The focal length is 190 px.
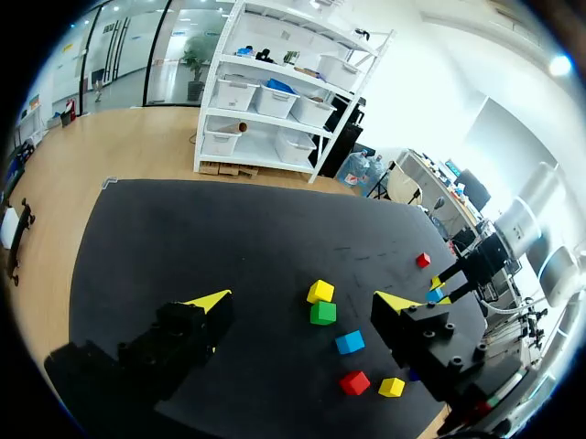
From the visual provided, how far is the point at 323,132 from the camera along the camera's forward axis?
152.8 cm

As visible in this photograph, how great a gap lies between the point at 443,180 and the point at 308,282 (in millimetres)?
2565

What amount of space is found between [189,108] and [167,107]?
0.401 meters

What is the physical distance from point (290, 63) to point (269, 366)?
1635mm

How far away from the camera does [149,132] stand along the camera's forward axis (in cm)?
151.3

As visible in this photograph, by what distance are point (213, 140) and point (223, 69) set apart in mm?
707

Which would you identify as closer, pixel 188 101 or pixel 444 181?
pixel 444 181

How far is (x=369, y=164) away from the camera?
6.811 ft

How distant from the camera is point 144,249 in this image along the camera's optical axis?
229mm

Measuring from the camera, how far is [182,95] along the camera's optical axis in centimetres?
212.2

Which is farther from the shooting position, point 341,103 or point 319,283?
point 341,103

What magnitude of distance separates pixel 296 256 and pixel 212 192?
21.7 centimetres

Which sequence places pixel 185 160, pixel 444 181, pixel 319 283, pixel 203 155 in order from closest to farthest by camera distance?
pixel 319 283
pixel 203 155
pixel 185 160
pixel 444 181

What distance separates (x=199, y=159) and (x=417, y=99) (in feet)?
9.265

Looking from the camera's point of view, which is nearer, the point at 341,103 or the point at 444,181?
the point at 341,103

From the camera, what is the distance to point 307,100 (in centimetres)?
127.0

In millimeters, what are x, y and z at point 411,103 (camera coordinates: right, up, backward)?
(1542, 1687, -1998)

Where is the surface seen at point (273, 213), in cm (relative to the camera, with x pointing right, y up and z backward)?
(-6.0, 2.1, -40.1)

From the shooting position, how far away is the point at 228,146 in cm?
138.8

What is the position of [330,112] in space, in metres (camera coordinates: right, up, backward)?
(0.242, 0.932, -1.404)

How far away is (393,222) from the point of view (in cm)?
59.3

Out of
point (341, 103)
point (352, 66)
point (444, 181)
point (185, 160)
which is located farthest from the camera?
point (444, 181)

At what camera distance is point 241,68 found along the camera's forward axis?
1.203m
